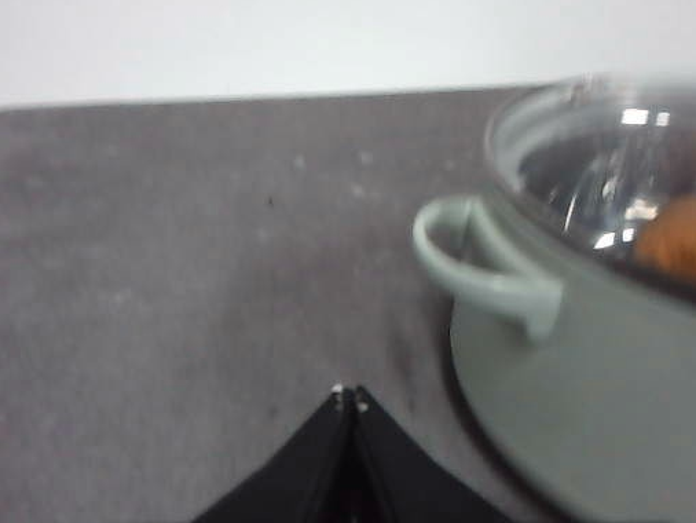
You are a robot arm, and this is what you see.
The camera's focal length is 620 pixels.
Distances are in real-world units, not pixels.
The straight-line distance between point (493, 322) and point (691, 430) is 3.2 inches.
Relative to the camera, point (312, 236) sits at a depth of 18.8 inches.
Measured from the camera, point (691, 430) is 7.7 inches away.
